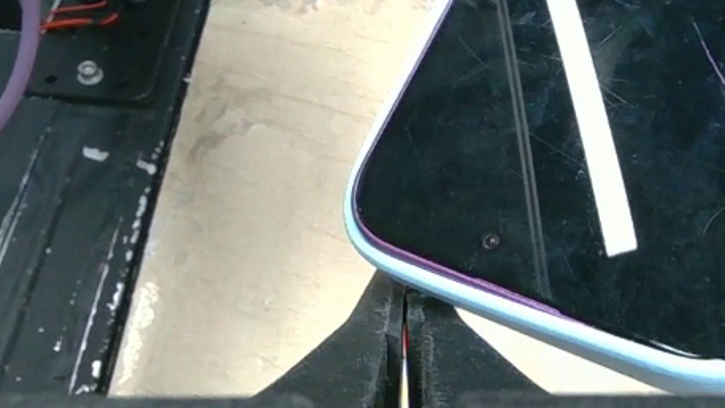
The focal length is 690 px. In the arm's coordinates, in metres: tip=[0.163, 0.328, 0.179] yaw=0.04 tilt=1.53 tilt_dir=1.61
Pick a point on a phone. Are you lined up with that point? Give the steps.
Phone: pixel (603, 183)
Going straight down, the gripper lands at: (405, 276)
Gap right in the picture ≈ 0.029 m
Gap up in the picture ≈ -0.008 m (as if seen from straight overhead; perspective puts the point's pixel above the landing spot)
Picture right, in the arm's axes = (cos(yaw), sin(yaw)) = (cos(0.04), sin(0.04)) = (0.999, 0.040)
Picture up, in the arm's axes = (-sin(yaw), cos(yaw)) = (-0.040, 0.999)
Move = gap right × picture right + gap up × picture up = 0.029 × (0.999, 0.040) + (-0.008) × (-0.040, 0.999) = (0.029, -0.007) m
New position = tip + move = (0.163, 0.328) + (0.029, -0.007) = (0.192, 0.321) m
Distance to move = √(0.029² + (-0.007)²) = 0.030 m
Lined up (within 0.02 m)? 0.030 ≥ 0.02, so no
